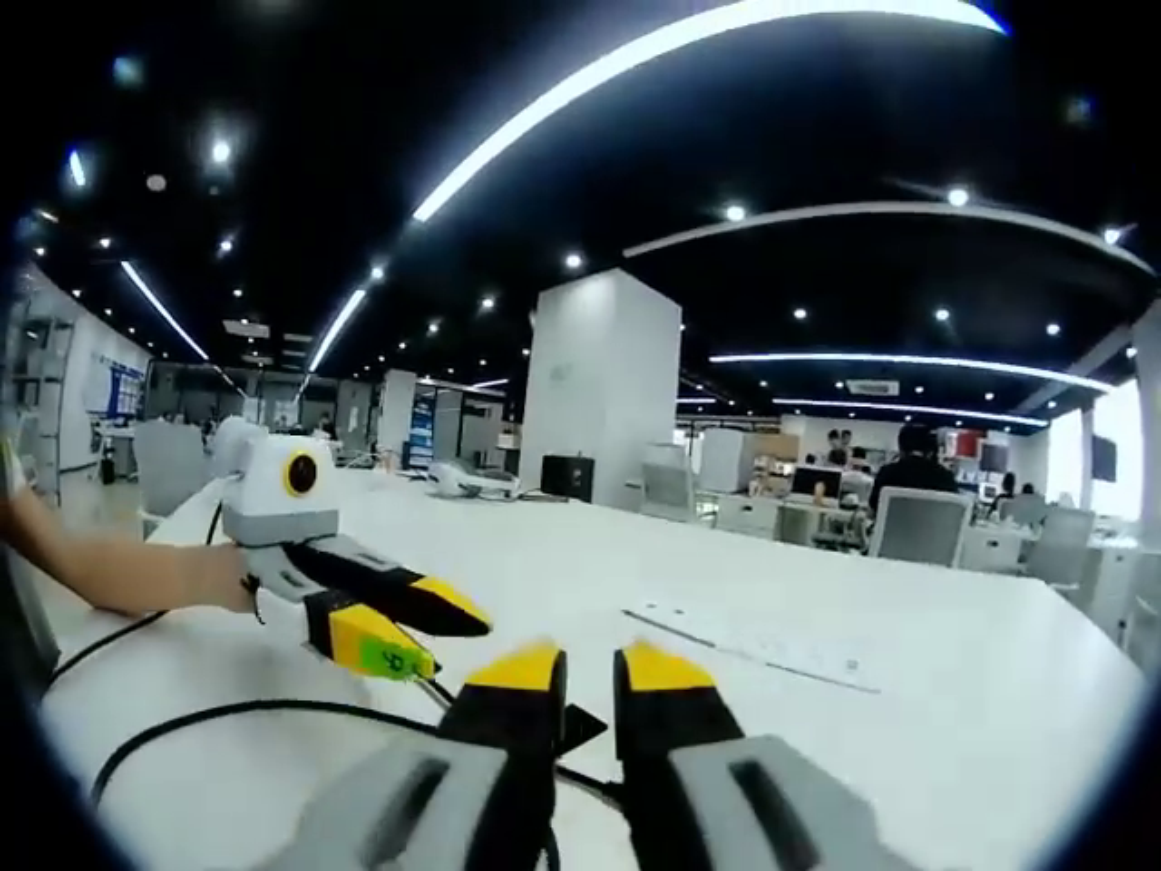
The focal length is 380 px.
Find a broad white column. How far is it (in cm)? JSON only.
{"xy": [606, 340], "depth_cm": 295.1}
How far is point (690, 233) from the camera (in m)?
2.498
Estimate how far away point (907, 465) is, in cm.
128.7
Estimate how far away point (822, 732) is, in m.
0.173
